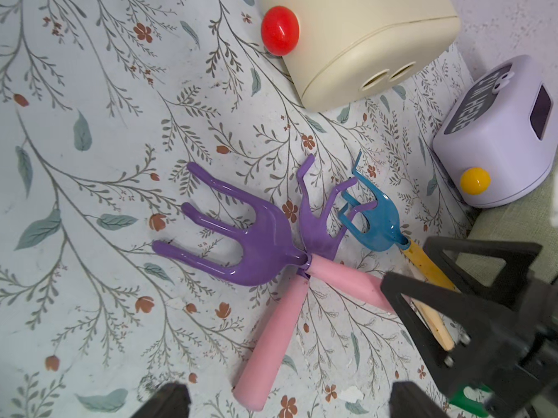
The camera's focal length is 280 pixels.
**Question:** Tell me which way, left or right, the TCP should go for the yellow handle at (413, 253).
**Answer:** Right.

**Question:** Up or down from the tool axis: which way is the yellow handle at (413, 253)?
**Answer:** Down.

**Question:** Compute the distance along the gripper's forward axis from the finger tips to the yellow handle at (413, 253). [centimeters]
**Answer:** 21.2 centimetres.

